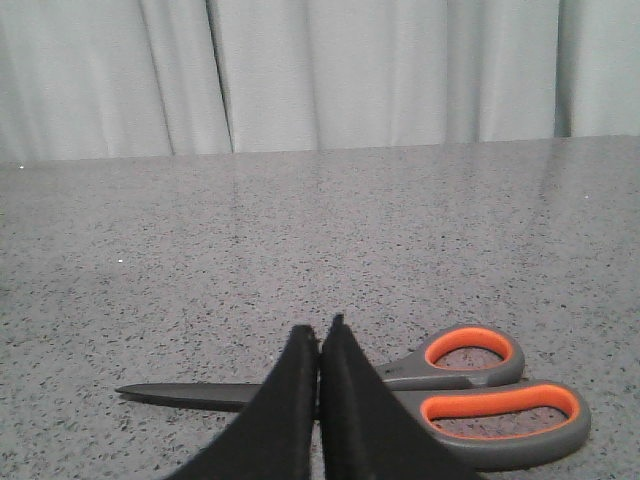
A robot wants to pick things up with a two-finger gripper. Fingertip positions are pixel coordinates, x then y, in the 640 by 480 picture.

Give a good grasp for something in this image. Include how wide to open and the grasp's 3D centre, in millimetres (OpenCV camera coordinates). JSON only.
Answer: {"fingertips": [[164, 426], [197, 371]], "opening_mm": 33, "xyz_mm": [-62, 79, 222]}

